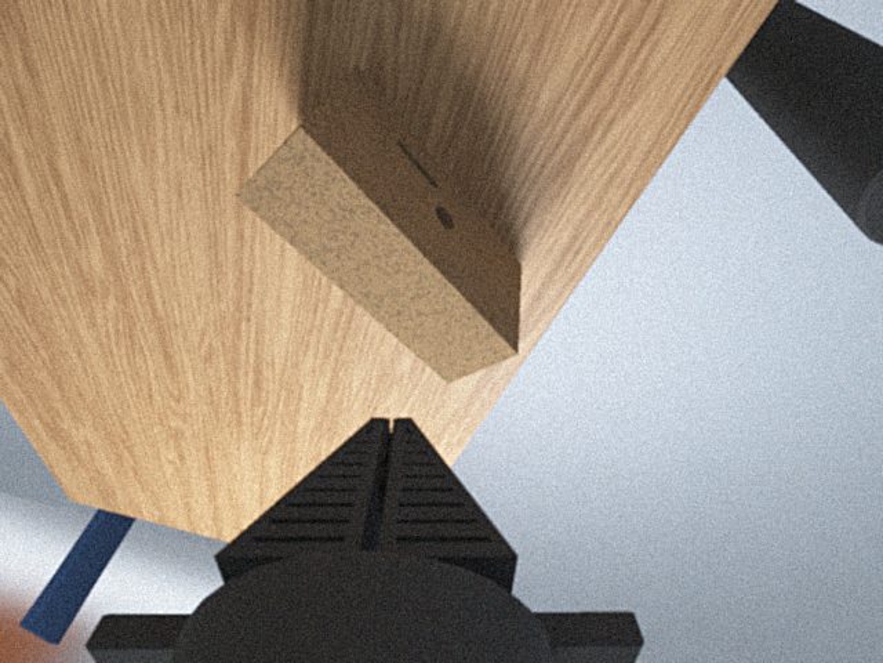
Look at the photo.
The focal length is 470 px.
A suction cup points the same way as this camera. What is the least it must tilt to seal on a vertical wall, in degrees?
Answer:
44°
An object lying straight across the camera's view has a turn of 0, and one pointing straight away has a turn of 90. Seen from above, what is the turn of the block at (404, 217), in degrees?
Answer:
50°
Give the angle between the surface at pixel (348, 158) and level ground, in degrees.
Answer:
90°
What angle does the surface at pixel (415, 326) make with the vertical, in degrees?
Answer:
90°
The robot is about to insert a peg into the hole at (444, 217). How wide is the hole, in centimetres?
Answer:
2 cm
